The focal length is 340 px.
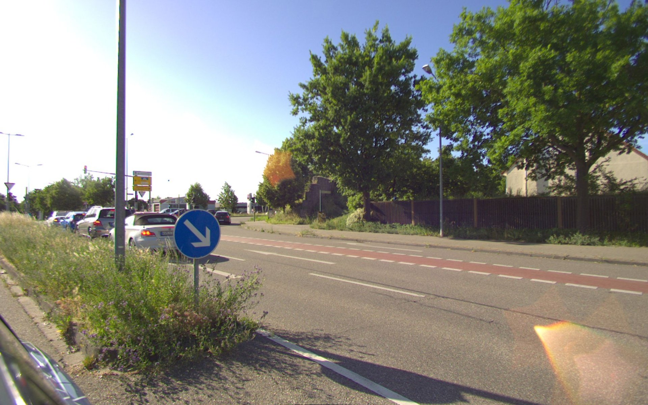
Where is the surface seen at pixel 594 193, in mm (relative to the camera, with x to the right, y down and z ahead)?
(13332, -356, 16277)

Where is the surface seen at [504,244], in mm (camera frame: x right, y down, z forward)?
(7694, 1753, 13943)

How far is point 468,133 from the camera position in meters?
15.1

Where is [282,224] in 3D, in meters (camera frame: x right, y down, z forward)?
(-3.62, 2.22, 33.77)

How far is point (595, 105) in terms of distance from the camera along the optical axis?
446 inches

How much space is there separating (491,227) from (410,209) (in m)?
5.25

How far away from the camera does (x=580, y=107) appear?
36.8 feet

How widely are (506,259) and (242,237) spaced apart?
46.0ft

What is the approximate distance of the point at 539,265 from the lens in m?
9.73

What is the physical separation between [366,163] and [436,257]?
10.8 m

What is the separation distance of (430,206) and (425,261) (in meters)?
11.5

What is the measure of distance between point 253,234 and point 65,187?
246 ft

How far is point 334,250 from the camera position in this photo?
13.2m

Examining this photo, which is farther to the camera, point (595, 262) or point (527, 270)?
point (595, 262)

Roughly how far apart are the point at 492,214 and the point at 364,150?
8.94 m

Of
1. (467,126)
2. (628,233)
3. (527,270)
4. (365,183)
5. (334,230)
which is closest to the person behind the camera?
(527,270)

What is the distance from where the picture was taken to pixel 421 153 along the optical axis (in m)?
27.1

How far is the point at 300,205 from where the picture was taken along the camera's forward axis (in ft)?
126

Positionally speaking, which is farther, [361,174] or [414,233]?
[361,174]

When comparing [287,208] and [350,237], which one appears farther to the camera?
[287,208]

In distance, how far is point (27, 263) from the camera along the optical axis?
22.9 feet

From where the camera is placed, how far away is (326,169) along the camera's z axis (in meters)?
24.4

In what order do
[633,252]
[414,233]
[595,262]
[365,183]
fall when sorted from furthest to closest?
[365,183] → [414,233] → [633,252] → [595,262]
